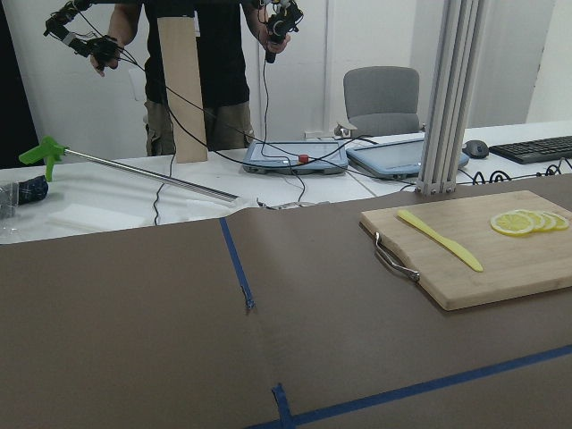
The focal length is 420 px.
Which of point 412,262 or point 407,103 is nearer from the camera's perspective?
point 412,262

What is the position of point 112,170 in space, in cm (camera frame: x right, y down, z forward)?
(-50.1, -13.4, 119.6)

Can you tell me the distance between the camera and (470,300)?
1.558ft

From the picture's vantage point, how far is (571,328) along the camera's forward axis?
44.9 centimetres

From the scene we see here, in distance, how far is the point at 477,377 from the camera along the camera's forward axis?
1.280ft

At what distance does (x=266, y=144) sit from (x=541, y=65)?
6.059 feet

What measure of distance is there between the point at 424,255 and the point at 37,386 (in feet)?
1.507

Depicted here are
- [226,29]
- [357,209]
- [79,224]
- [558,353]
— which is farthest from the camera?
[226,29]

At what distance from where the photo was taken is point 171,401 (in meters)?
0.370

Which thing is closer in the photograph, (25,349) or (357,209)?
(25,349)

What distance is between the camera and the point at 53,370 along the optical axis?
402 mm

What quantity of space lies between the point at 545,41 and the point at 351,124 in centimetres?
113.6

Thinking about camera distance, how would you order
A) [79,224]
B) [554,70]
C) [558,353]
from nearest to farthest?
[558,353] < [79,224] < [554,70]

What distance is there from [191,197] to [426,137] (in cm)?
56.7

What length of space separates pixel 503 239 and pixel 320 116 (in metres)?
2.258

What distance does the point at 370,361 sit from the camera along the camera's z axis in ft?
1.343

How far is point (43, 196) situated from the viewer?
1.012 metres

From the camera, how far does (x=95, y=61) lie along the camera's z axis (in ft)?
4.310

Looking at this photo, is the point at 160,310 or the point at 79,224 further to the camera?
the point at 79,224

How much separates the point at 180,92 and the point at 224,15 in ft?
1.523

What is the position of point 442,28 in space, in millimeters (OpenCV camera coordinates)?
(243, -293, 644)

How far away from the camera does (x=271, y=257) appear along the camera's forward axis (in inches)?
22.88

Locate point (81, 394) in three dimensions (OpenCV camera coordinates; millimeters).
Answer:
(-186, 162, 377)
